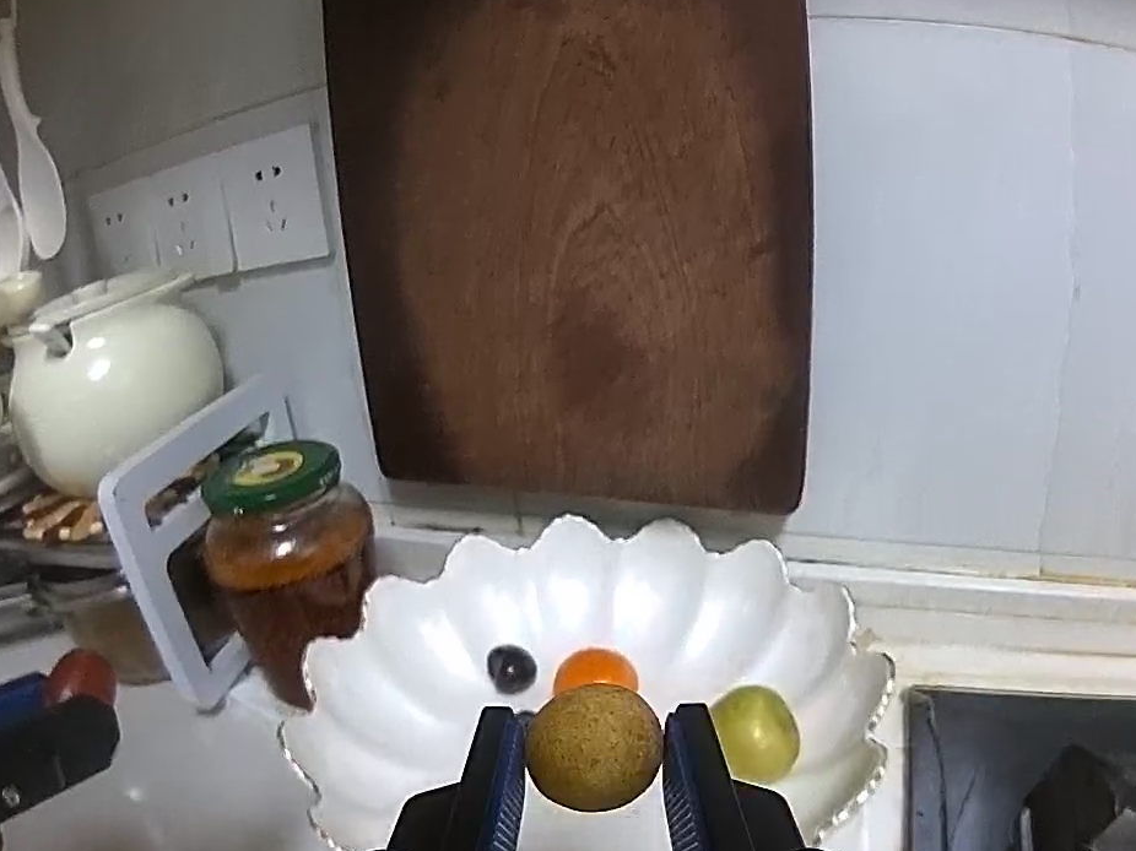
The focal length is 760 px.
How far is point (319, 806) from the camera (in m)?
0.280
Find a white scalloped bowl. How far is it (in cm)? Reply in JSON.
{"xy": [701, 623], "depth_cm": 43.9}
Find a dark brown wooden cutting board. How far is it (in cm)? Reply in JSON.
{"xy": [571, 114], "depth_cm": 33.9}
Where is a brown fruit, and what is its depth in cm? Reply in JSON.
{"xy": [591, 740], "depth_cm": 11.2}
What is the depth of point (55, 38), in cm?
41.5
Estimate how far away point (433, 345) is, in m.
0.425
